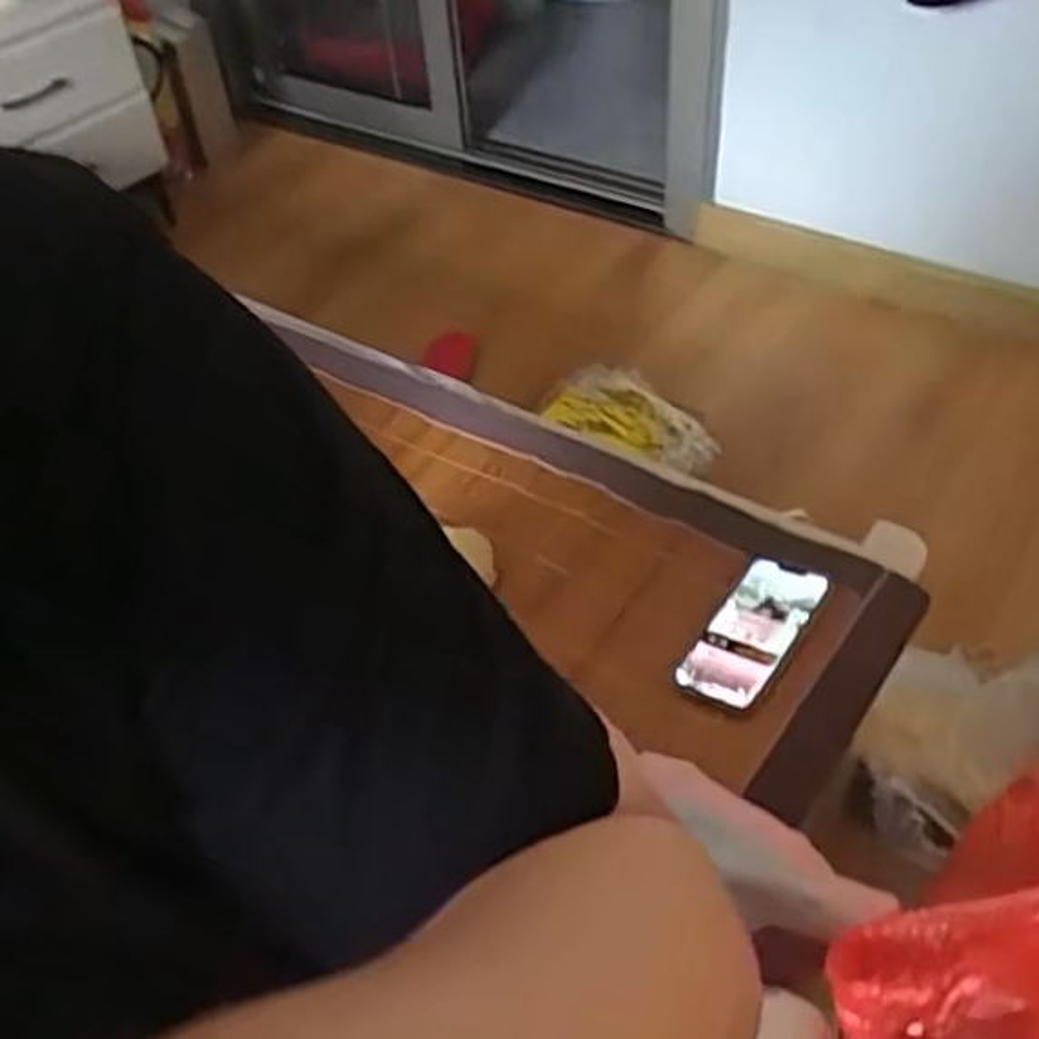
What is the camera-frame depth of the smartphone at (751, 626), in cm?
80.3
